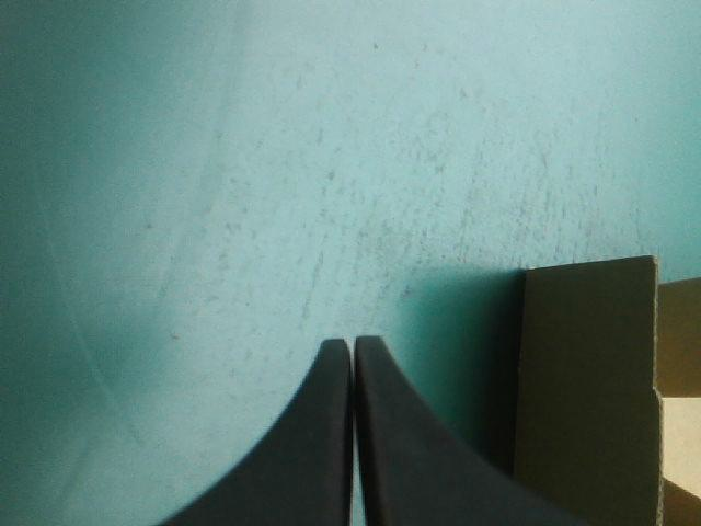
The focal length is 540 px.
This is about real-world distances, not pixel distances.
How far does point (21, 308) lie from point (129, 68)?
0.371ft

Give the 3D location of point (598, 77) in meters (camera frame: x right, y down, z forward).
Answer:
(0.188, -0.118, 0.407)

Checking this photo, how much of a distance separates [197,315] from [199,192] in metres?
0.057

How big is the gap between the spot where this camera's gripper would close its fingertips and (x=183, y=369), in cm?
14.6

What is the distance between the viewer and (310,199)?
0.283m

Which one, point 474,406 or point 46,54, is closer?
point 46,54

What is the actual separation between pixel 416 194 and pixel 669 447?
270mm

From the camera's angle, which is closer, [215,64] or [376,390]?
[376,390]

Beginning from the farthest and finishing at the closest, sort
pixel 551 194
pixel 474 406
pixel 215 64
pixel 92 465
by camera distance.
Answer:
pixel 551 194
pixel 474 406
pixel 215 64
pixel 92 465

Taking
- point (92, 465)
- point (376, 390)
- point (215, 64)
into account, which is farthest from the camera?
point (215, 64)

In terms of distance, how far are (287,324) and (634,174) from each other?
30.1 centimetres

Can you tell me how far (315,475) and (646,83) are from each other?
46.5cm

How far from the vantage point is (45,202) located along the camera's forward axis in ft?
0.738

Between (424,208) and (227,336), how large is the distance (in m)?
0.135

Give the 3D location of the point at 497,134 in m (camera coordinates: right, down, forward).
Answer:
(0.098, -0.066, 0.352)

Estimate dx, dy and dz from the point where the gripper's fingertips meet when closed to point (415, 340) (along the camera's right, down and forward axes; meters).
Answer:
(0.037, 0.027, 0.183)

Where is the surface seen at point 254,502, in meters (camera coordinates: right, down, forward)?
(-0.010, 0.030, 0.062)

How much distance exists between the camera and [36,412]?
215 millimetres

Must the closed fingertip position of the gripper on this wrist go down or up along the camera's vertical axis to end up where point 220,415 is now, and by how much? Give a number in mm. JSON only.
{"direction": "down", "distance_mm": 51}

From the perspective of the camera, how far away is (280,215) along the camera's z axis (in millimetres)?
274

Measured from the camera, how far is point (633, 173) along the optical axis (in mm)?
414

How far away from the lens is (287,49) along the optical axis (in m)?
0.286

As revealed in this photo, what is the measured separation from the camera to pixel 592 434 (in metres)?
0.274

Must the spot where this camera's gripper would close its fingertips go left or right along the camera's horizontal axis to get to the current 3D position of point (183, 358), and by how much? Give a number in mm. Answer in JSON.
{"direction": "left", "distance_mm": 74}

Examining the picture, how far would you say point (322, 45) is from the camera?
297 mm

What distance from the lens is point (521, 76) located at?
369 mm

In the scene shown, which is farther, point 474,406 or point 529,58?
point 529,58
